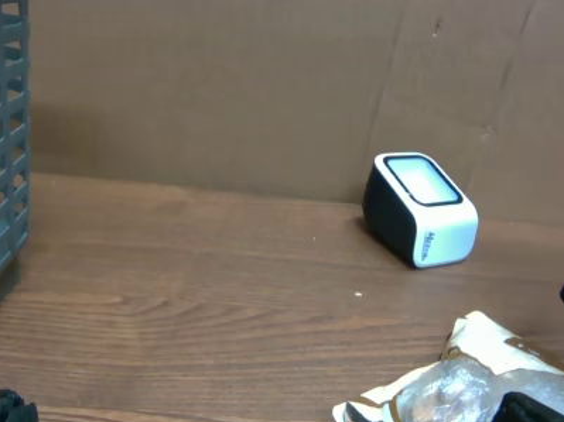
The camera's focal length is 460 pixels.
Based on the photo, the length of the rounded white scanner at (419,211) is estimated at 14.2 cm.
